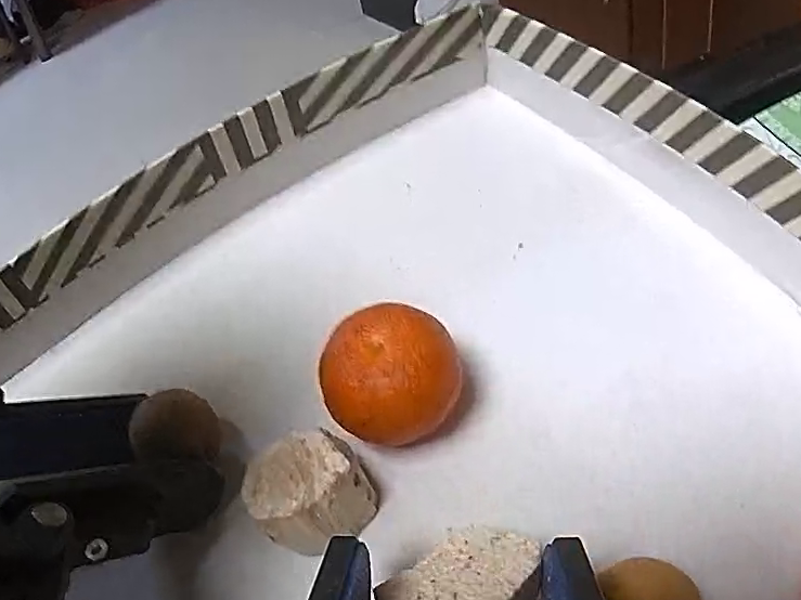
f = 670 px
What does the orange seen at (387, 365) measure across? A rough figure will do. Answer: For the orange seen at (387, 365), the width is 3 cm.
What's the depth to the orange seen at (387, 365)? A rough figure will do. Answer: The camera sees the orange seen at (387, 365) at a depth of 14 cm.
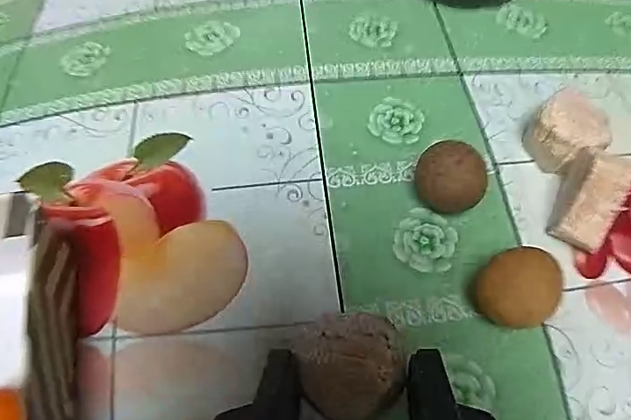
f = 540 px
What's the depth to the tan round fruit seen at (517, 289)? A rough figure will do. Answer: The camera sees the tan round fruit seen at (517, 289) at a depth of 14 cm.
